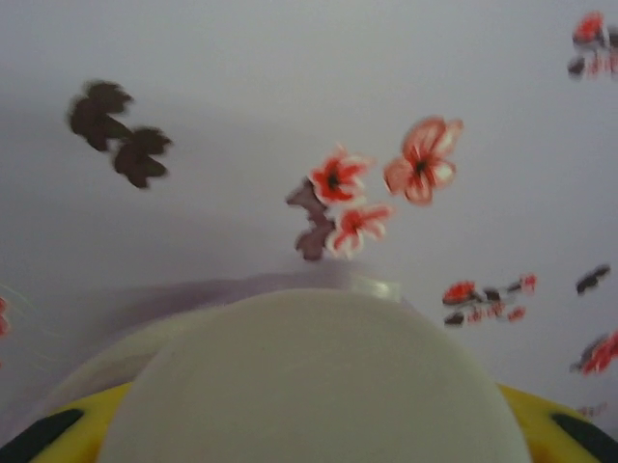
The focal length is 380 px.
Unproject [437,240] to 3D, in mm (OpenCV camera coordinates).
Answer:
(111, 8, 327)

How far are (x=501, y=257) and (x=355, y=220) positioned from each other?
0.161 m

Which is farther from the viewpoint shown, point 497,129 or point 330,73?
point 497,129

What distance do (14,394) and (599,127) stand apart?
0.530 meters

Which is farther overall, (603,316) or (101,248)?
(603,316)

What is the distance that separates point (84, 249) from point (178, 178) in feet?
0.281

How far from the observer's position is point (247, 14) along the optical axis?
202mm

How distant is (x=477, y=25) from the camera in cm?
22.9

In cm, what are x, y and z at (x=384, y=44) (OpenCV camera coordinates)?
(4.5, -11.1, 22.5)

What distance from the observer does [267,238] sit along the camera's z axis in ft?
0.947

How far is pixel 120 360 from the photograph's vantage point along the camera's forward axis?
0.756ft

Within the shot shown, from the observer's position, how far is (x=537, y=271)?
381mm

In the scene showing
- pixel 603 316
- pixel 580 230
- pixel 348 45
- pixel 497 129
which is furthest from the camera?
pixel 603 316

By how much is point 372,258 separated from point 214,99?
0.179 m

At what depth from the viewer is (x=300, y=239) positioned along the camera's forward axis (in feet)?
0.970

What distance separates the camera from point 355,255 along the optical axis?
31.7cm

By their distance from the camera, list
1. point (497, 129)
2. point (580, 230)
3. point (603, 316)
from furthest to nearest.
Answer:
point (603, 316)
point (580, 230)
point (497, 129)

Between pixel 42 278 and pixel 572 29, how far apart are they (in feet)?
1.294

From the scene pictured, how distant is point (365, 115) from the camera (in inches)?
9.77

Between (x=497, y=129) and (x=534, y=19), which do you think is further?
(x=497, y=129)

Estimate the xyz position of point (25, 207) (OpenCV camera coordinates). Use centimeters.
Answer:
(-17.8, -1.5, 23.6)

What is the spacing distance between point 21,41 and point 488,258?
374 millimetres

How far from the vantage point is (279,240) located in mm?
292
